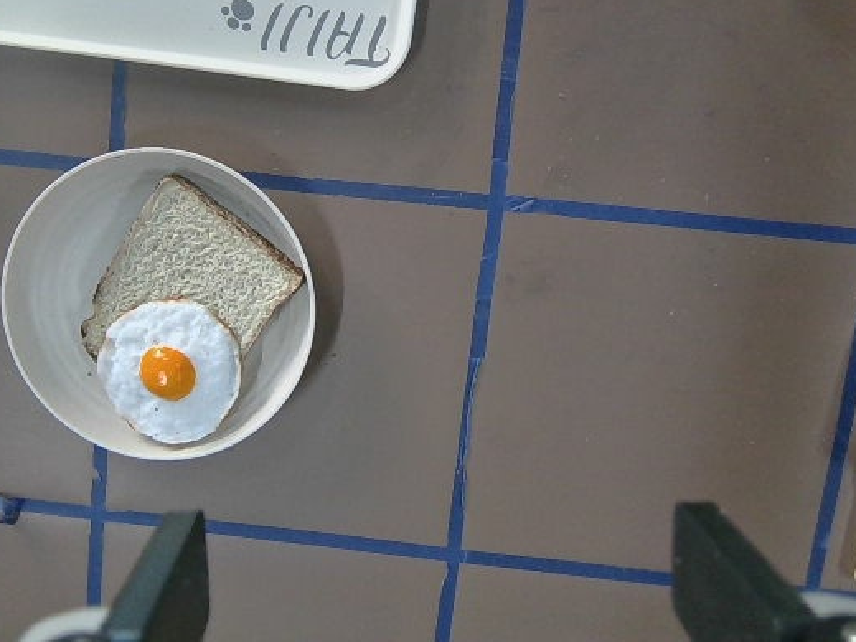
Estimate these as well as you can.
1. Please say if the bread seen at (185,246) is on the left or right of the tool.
It's left for the bread seen at (185,246).
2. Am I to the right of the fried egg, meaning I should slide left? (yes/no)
Yes.
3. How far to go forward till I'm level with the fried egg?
31 centimetres from the fingertips.
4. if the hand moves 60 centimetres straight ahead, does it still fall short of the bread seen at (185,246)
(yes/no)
No.
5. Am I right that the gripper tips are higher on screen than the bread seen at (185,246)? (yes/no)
No.
